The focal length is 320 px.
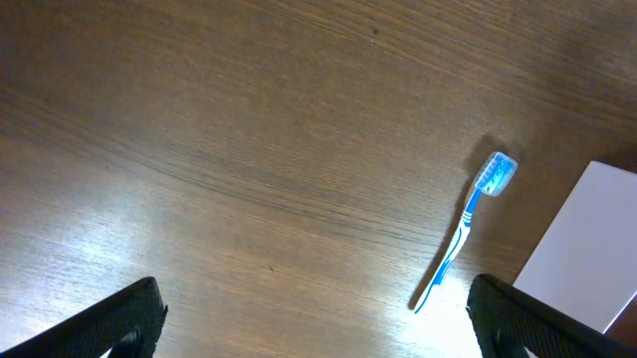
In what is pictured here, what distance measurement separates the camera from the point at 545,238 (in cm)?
30.4

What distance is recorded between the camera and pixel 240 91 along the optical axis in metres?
0.27

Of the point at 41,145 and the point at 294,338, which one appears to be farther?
the point at 294,338

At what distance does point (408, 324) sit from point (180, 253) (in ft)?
0.82

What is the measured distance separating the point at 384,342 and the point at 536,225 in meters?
0.20

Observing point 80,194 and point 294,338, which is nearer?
point 80,194

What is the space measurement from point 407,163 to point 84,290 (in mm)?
361

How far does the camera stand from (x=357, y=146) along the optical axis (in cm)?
28.6

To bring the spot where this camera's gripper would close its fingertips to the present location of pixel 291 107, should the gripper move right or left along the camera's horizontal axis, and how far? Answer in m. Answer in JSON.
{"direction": "left", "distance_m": 0.023}

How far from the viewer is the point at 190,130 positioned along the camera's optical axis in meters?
0.28

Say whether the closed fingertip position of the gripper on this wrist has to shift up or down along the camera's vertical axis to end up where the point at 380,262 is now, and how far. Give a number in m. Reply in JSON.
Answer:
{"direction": "down", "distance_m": 0.049}

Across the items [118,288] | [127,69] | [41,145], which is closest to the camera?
[127,69]

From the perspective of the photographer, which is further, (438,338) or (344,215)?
(438,338)

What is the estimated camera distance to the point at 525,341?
71mm

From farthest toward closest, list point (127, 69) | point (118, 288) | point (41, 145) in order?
point (118, 288) → point (41, 145) → point (127, 69)

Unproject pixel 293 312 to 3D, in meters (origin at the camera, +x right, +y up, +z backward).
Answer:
(-0.028, -0.143, -0.346)

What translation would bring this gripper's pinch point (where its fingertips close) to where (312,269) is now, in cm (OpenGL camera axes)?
(-0.7, -5.8, -23.3)

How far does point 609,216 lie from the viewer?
0.818ft

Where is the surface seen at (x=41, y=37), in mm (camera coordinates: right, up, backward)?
(-229, 117, -263)

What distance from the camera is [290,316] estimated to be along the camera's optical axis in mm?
348

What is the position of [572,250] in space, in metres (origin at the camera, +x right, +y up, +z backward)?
(0.215, -0.060, -0.272)

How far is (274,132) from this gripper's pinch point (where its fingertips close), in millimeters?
207

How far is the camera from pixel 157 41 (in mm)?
262

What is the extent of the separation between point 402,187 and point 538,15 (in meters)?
0.17

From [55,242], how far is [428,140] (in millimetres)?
379

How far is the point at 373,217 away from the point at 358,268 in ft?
0.19

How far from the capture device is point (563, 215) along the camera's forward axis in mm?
291
